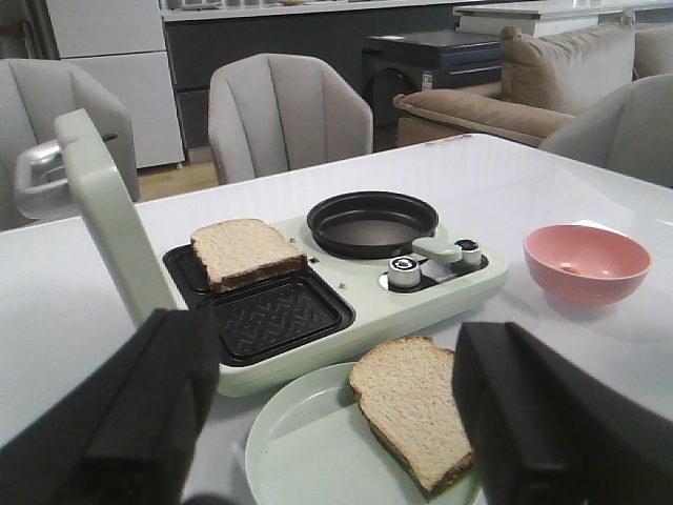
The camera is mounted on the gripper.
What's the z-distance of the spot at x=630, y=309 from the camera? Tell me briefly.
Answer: That's 58.7 centimetres.
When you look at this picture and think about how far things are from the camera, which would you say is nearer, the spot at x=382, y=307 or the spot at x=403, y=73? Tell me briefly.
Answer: The spot at x=382, y=307 sits closer.
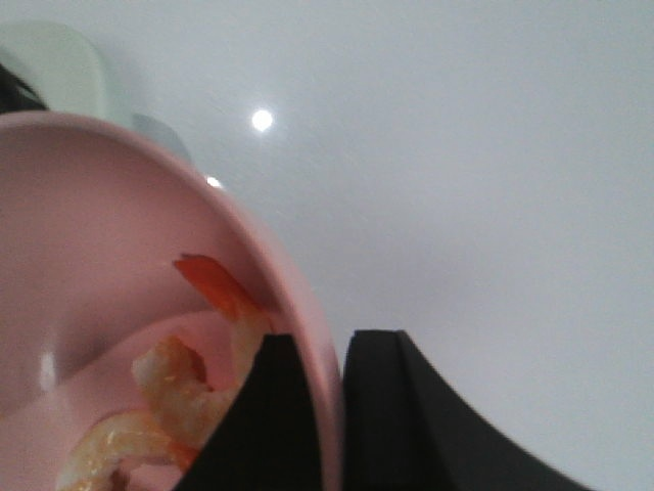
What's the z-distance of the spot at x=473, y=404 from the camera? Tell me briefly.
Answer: That's 23.8 centimetres.
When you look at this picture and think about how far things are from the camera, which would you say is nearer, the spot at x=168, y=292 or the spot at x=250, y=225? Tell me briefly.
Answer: The spot at x=168, y=292 sits closer.
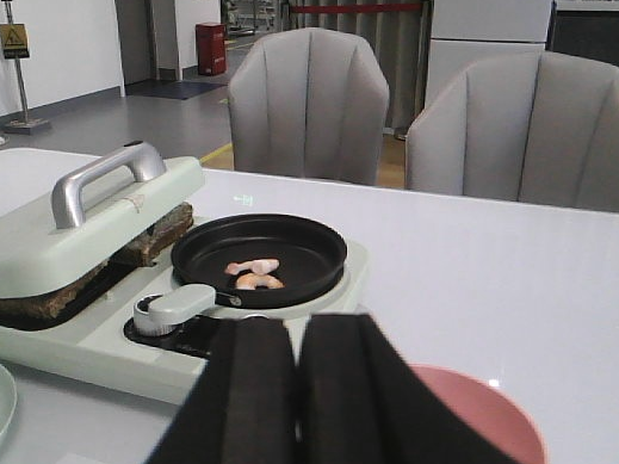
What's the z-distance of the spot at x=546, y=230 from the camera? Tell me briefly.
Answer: That's 80.0 centimetres.
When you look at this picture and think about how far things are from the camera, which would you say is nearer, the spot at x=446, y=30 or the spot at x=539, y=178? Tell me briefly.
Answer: The spot at x=539, y=178 sits closer.
